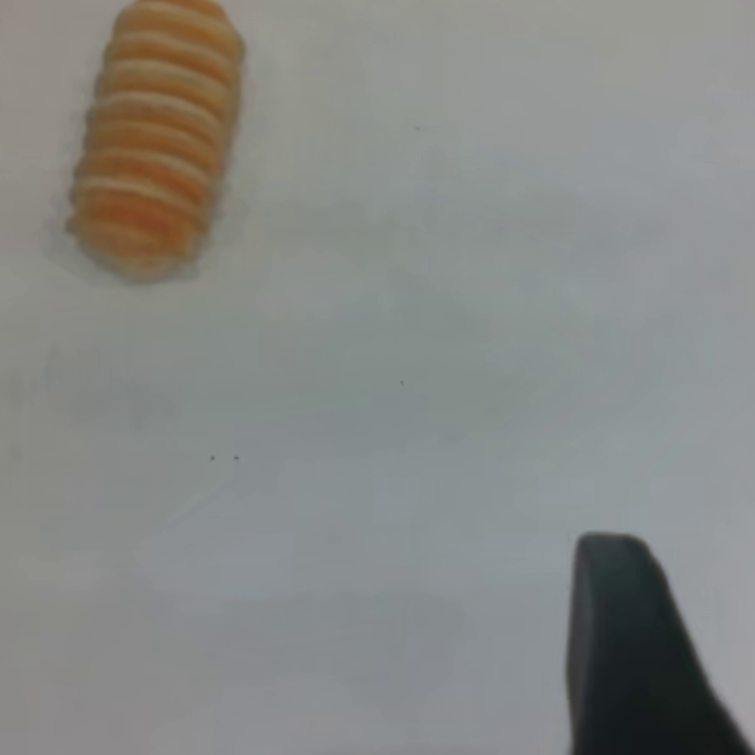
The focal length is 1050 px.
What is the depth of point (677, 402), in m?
0.456
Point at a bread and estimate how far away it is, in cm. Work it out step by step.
Position in the image: (161, 115)
Edges: (88, 117), (226, 151)
Apparent size = √((226 - 88)² + (151 - 117)²) = 142 px
Actual size ≈ 6.2 cm
Depth = focal length · actual size / apparent size = 1050 · 6.2 / 142 = 45.8 cm
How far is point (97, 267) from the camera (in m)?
0.473
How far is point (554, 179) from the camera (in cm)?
50.4
